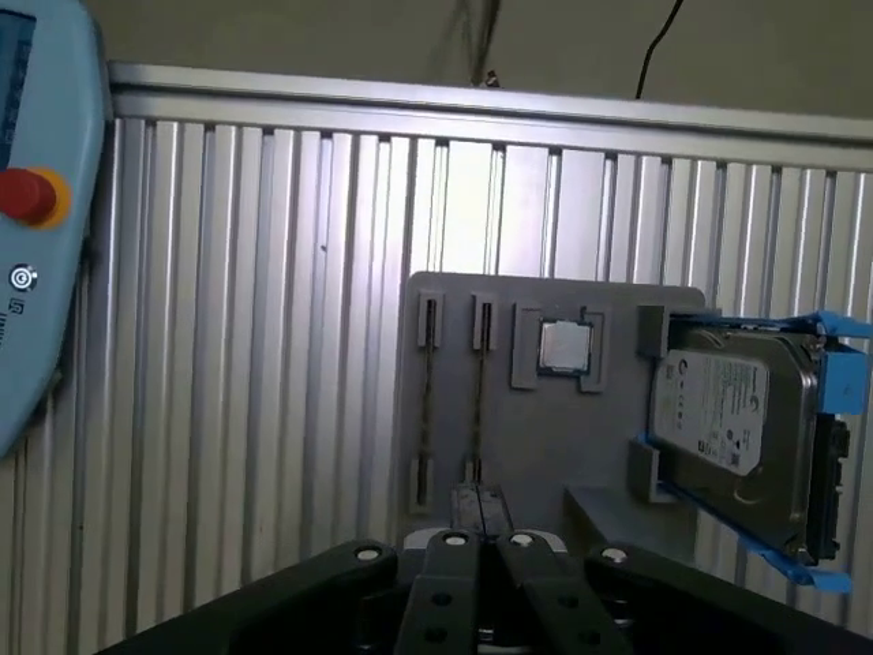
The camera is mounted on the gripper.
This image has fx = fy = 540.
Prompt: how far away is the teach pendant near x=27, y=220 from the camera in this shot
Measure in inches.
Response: 12.6 inches

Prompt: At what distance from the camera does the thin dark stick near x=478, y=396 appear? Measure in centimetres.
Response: 36.9 centimetres

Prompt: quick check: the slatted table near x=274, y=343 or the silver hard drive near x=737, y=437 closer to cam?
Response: the silver hard drive

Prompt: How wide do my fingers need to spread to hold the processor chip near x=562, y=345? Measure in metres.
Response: 0.033 metres

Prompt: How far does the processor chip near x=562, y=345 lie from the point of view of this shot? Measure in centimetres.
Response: 35.9 centimetres

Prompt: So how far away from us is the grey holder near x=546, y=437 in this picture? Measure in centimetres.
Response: 37.3 centimetres

